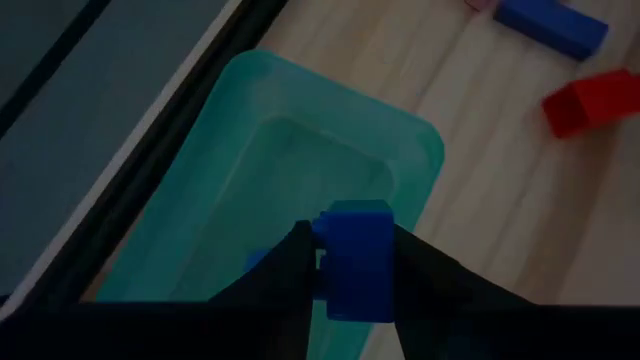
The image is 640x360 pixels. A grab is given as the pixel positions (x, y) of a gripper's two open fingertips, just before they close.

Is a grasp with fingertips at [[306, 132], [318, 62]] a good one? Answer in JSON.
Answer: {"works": true}

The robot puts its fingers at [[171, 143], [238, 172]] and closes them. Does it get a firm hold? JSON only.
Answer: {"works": true}

